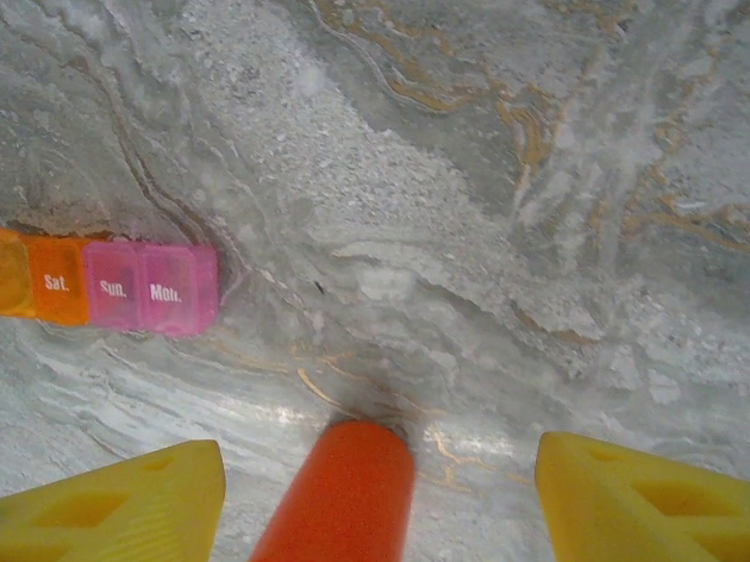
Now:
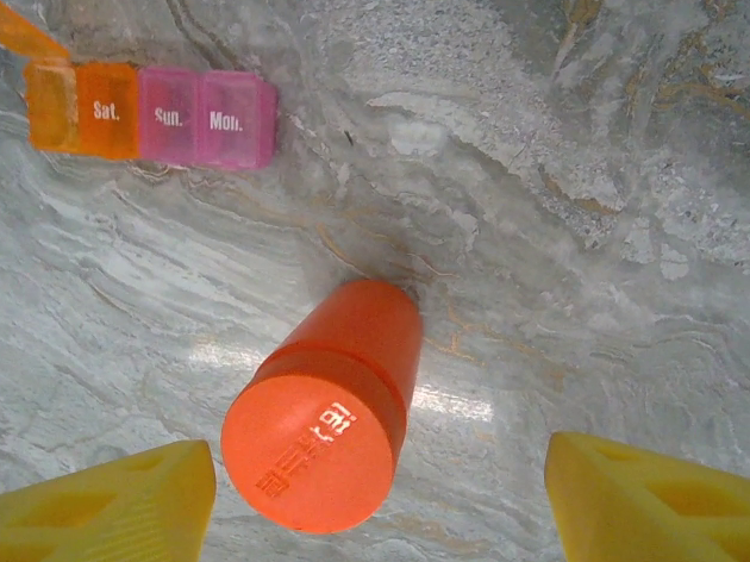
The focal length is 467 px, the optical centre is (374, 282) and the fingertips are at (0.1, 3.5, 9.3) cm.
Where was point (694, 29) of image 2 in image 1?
[649, 162]
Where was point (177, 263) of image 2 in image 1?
[170, 412]
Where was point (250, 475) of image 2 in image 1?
out of view
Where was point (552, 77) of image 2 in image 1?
[513, 217]
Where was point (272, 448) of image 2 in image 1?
out of view
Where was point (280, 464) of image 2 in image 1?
out of view
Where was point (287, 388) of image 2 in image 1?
out of view
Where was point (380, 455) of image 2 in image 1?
out of view
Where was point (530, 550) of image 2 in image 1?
out of view
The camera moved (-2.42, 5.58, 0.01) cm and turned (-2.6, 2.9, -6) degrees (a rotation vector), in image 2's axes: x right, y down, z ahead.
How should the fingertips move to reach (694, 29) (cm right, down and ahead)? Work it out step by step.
Same point in image 1: (649, 162)
Lens distortion: small
Without the rotation = (649, 162) rotated by (2.6, -2.9, 6) degrees = (633, 171)
Disparity in y = 171 - 29 = 142 px
Pixels from centre = 171 - 282 = -111 px
Depth = (focal length · move down - pixels from centre · move ahead) / disparity = (467 · 5.58 - (-111) · 0.01) / 142 = (2605.86 - (-1.11)) / 142 = 2606.97 / 142 = 18.4 cm
Right of the camera ≈ 12.8 cm
Down from the camera ≈ -10.1 cm
From the fingertips = (right, down, depth) - fingertips = (12.8, -10.1, 18.4) - (0.1, 3.5, 9.3) = (12.7, -13.6, 9.1) cm
Between the fingers? no
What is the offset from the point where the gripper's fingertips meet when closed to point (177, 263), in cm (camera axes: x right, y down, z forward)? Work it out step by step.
Same point in image 1: (170, 412)
Lens distortion: small
Without the rotation = (170, 412) rotated by (2.6, -2.9, 6) degrees = (132, 369)
Disparity in y = 369 - 263 = 106 px
Pixels from centre = 369 - 282 = 87 px
Depth = (focal length · move down - pixels from centre · move ahead) / disparity = (467 · 5.58 - 87 · 0.01) / 106 = (2605.86 - 0.87) / 106 = 2604.99 / 106 = 24.6 cm
Right of the camera = (x - centre x) · depth / focal length = (177 - 374) · 24.6 / 467 = -10.4 cm
Down from the camera = (y - centre y) · depth / focal length = (263 - 282) · 24.6 / 467 = -1.0 cm
From the fingertips = (right, down, depth) - fingertips = (-10.4, -1.0, 24.6) - (0.1, 3.5, 9.3) = (-10.5, -4.5, 15.3) cm
Between the fingers? no
